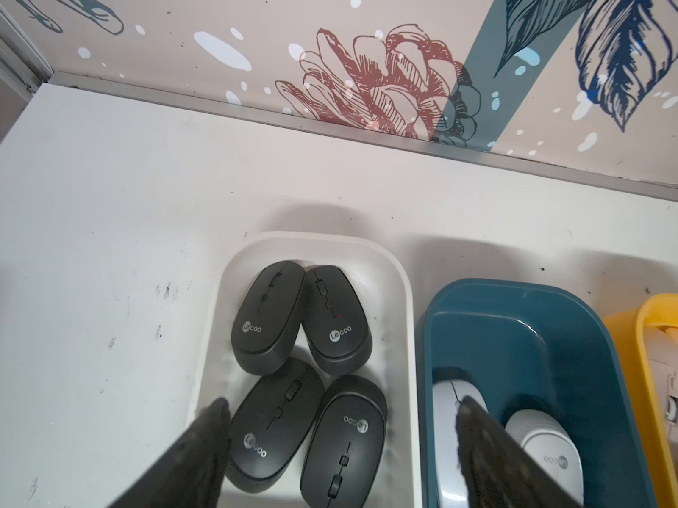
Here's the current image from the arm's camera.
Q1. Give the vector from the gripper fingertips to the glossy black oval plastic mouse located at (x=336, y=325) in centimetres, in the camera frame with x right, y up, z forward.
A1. (-0.4, -1.4, 16.1)

